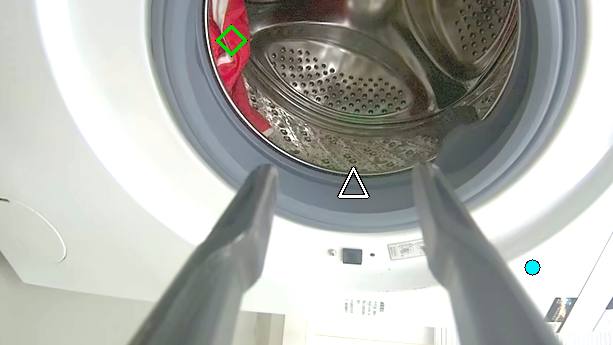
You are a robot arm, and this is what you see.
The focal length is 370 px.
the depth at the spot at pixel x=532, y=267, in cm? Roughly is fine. 36 cm.
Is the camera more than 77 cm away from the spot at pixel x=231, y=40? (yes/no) No.
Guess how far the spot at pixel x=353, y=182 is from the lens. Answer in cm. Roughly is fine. 43 cm.
